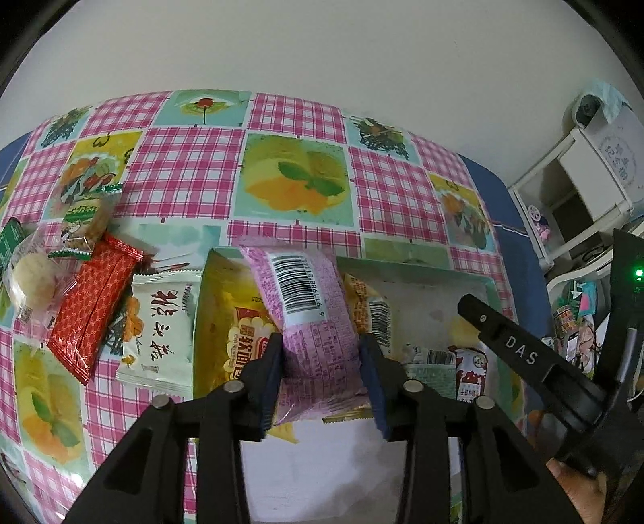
depth at point (x=316, y=192): 9.3 inches
point (x=316, y=192) distance from point (x=271, y=109): 5.7 inches
point (x=271, y=109) vs point (x=325, y=278) farther: Point (x=271, y=109)
point (x=492, y=166) depth from viewpoint: 16.5 inches
